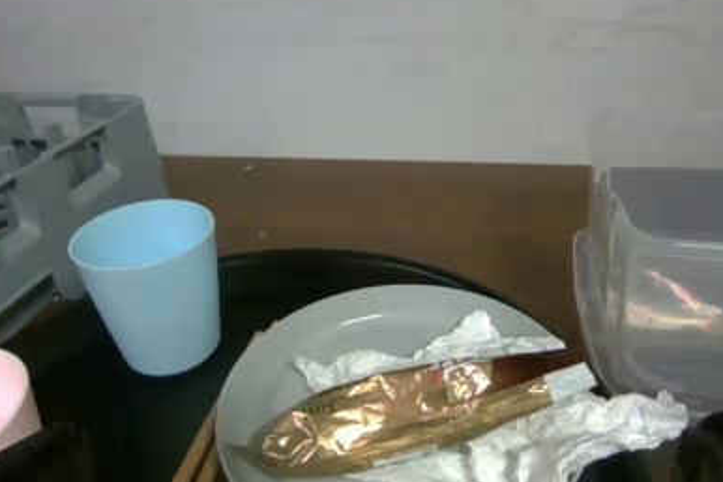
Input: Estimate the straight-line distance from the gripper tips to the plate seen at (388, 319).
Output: The plate seen at (388, 319) sits 28.8 cm from the gripper's fingertips.
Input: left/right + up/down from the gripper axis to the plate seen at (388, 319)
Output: The in-plane displacement from the gripper axis to the plate seen at (388, 319) amounts to 0.6 cm right and 13.7 cm down.
